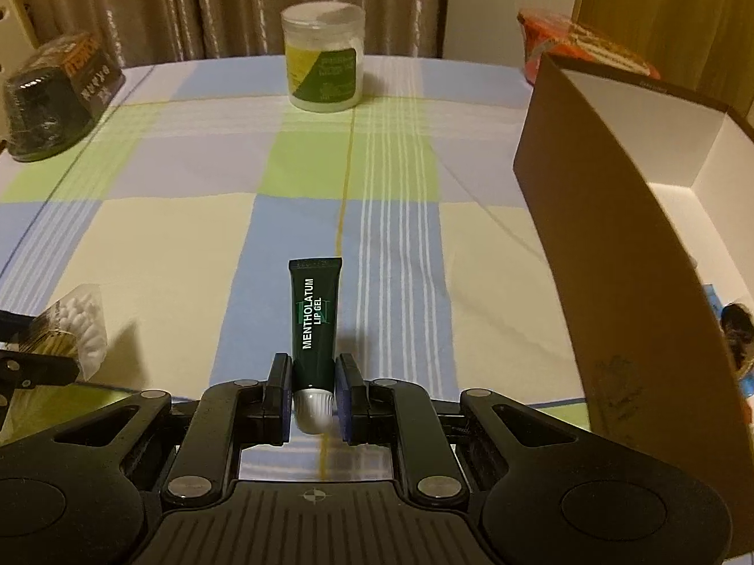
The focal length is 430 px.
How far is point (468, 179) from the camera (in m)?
0.345
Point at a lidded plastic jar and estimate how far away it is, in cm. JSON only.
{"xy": [324, 61], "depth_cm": 37.6}
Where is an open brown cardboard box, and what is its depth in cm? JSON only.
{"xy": [600, 238], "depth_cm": 20.8}
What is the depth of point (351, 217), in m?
0.321
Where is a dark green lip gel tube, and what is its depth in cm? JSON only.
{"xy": [315, 317], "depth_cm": 15.2}
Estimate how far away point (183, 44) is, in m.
1.282
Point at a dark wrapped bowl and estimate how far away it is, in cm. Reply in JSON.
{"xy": [52, 107], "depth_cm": 38.1}
